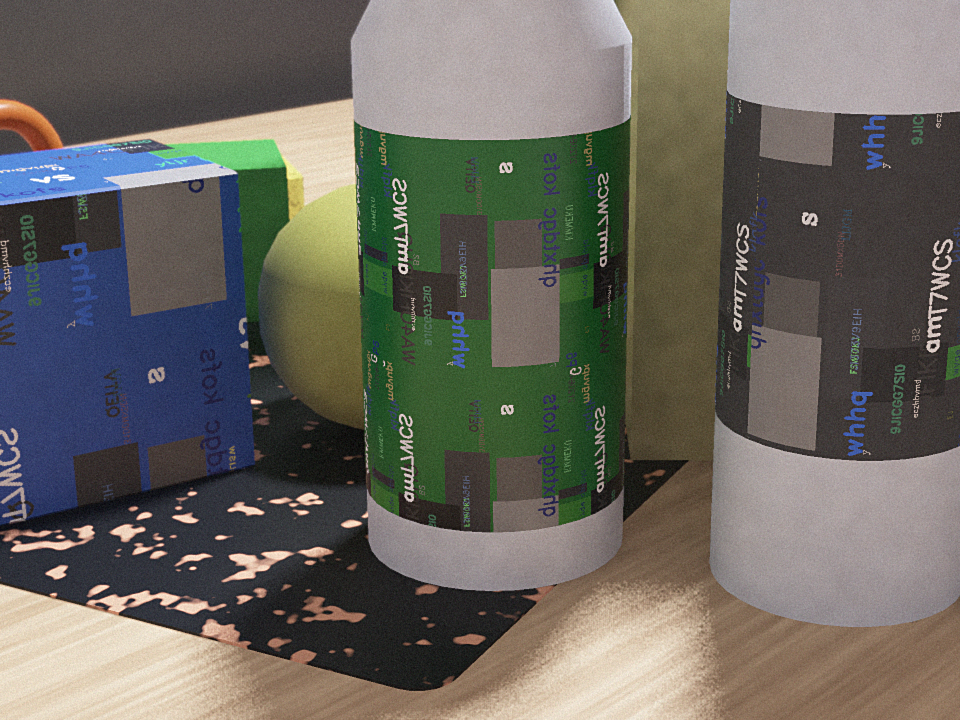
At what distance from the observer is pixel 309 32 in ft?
3.689

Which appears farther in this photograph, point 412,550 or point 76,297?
point 76,297

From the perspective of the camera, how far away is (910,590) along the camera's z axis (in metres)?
0.361

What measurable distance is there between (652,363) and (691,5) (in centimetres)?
9.7

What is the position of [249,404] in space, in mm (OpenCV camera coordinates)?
(-64, 12, 448)

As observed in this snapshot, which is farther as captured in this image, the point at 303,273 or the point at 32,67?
the point at 32,67

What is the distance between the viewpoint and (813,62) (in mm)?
327

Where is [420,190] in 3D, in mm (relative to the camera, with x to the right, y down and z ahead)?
(-13, -37, 353)

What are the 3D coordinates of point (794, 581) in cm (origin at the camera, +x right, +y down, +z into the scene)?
(7.1, 5.0, 36.2)

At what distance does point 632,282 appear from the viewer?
44.8cm

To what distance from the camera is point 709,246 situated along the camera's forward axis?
1.430 feet

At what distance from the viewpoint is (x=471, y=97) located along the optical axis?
34.3cm

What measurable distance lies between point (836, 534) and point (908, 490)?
1.8 centimetres

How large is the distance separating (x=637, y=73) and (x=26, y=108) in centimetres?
24.0

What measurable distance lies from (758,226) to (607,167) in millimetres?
37

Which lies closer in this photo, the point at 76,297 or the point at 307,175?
the point at 76,297

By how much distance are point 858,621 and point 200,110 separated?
2.597ft

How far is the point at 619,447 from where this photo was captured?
390mm

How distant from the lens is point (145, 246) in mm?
419

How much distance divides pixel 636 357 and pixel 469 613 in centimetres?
10.8

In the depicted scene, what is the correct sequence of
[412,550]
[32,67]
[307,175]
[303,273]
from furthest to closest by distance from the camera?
[32,67], [307,175], [303,273], [412,550]

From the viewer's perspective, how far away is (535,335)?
0.360 meters

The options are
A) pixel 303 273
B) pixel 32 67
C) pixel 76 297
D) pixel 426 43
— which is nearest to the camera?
pixel 426 43
